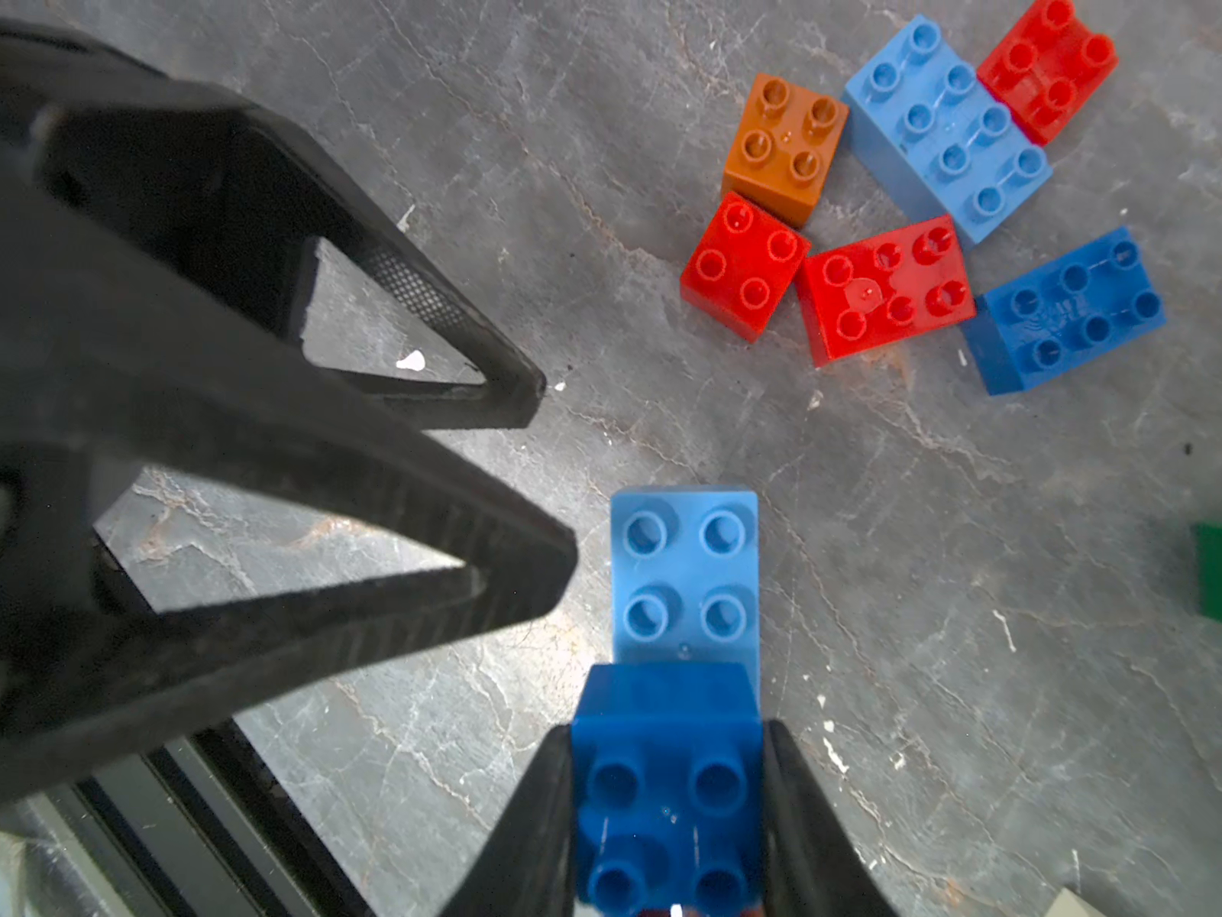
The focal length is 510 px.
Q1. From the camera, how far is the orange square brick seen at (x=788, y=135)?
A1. ~16.3 centimetres

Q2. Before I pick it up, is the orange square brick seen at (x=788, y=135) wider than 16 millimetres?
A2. yes

